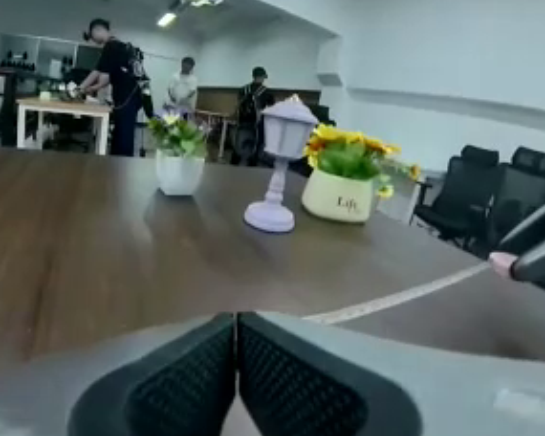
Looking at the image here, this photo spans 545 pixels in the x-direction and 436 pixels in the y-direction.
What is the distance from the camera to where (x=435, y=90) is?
252.5 cm

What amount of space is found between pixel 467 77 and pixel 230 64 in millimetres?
4036

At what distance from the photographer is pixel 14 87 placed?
1.68m

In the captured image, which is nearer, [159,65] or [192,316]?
[192,316]

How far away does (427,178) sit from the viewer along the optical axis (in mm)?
2549

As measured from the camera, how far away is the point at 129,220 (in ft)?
1.11

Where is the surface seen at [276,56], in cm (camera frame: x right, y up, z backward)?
(12.9, 269.2, -436.5)

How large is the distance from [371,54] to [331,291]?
3485 mm

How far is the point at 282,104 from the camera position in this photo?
0.37 metres

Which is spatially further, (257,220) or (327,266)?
(257,220)

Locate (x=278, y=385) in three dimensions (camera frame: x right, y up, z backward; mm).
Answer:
(3, -54, -90)

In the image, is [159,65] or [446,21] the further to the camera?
[159,65]

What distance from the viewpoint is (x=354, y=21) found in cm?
305.1

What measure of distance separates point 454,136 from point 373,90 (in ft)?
3.42

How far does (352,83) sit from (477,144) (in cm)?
158.2

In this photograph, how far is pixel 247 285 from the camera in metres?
0.28

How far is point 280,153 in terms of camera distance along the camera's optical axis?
0.39m

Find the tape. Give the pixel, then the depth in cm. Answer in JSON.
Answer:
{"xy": [419, 291], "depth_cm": 33.1}
